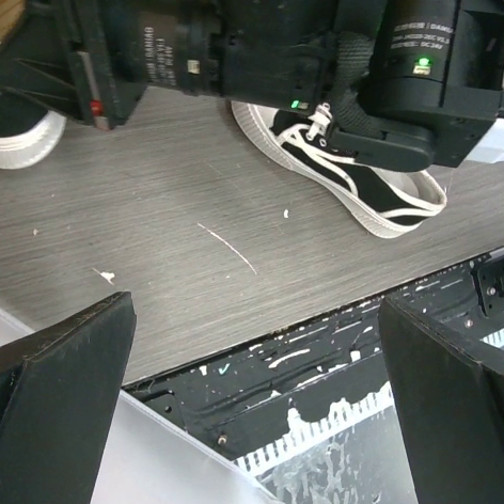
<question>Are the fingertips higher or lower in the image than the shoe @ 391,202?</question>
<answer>lower</answer>
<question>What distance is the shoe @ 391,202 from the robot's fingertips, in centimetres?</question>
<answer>31.5</answer>
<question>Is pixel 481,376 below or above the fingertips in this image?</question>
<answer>below</answer>
